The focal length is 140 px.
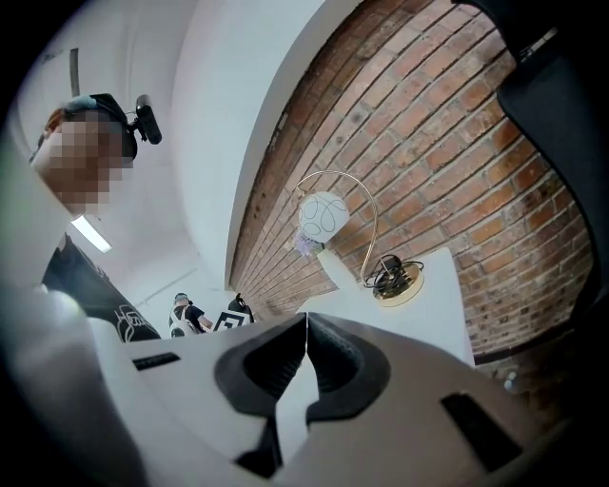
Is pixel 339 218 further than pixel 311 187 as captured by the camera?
No

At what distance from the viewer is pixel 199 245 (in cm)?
219.9

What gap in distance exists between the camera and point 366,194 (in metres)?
0.425

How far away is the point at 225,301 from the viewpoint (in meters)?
2.452

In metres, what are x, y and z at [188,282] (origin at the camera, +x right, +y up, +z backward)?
(-2.284, -0.766, -2.317)

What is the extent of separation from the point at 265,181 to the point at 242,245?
76.2 centimetres

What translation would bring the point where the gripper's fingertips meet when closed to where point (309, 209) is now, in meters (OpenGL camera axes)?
(0.017, 0.132, -0.227)

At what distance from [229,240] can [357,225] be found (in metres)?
0.951

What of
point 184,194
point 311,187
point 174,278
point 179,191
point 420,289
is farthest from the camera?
point 174,278

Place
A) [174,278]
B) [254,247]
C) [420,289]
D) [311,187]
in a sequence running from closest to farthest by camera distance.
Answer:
[420,289] → [311,187] → [254,247] → [174,278]

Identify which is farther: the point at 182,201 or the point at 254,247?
the point at 182,201

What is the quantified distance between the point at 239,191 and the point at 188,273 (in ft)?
9.134

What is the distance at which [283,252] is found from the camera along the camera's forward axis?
0.867 meters

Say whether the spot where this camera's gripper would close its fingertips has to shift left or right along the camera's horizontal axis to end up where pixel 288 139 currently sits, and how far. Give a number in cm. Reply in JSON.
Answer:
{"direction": "left", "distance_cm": 5.9}

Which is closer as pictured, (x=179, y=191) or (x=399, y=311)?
(x=399, y=311)

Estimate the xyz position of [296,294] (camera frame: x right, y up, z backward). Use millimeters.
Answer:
(-66, -374, -1009)

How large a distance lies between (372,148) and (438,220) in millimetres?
278

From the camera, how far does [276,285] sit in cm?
116.9

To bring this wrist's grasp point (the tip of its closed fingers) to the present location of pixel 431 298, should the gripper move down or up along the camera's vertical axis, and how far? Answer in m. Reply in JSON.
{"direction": "down", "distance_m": 0.066}

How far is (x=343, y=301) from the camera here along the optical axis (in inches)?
21.37

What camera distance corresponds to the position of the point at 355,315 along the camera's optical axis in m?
0.407

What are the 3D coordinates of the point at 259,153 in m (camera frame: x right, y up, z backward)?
(-0.193, 0.375, -0.531)

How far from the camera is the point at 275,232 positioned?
0.826 m

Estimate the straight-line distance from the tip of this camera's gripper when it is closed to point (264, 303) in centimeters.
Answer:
176.7

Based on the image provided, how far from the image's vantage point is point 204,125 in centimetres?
56.7

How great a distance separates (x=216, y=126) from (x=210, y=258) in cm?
184.8

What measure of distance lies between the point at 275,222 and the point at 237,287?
6.466 ft
